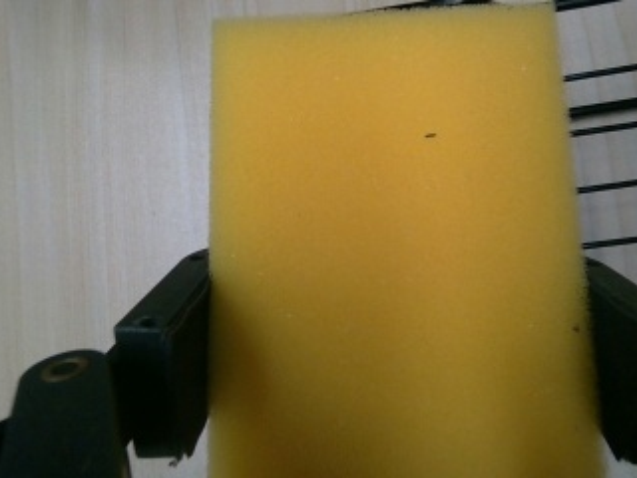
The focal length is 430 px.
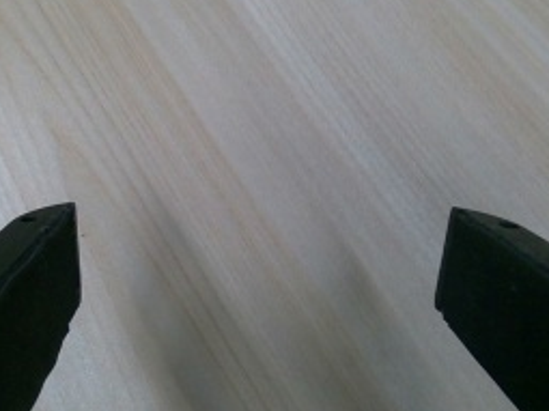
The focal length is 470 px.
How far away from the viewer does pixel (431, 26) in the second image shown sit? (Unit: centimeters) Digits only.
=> 14.8
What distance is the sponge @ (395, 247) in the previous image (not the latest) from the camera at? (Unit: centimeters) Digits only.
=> 7.6
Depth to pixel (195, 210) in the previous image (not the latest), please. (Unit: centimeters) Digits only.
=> 18.6
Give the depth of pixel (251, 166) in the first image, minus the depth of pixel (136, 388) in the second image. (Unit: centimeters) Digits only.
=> -4.5
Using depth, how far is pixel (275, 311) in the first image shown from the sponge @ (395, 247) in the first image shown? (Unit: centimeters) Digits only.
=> 2.4
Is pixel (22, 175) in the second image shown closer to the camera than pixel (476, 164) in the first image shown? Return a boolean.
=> false
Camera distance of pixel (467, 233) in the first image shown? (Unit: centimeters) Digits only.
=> 7.5
